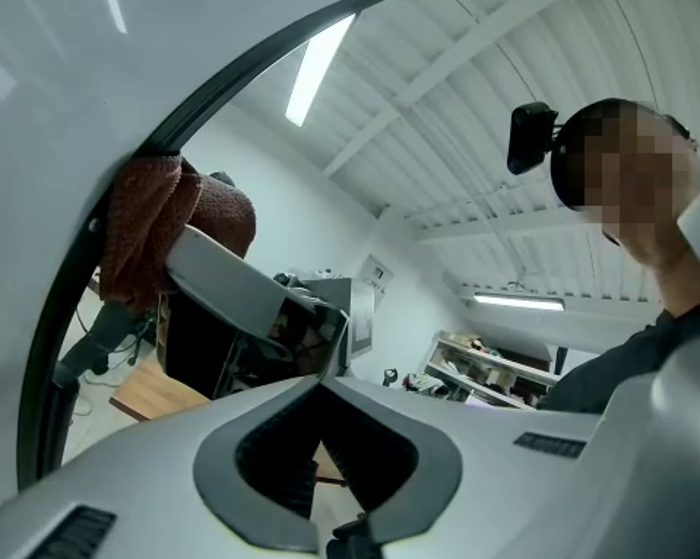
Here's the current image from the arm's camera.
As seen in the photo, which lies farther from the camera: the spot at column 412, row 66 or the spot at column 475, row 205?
the spot at column 475, row 205

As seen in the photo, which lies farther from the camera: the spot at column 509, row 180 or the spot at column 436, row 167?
the spot at column 436, row 167

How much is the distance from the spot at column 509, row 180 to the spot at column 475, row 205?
1.3 ft

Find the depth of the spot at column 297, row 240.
7.8 ft

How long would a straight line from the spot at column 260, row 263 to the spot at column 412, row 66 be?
7.1 ft

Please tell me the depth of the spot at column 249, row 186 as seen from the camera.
6.8 ft

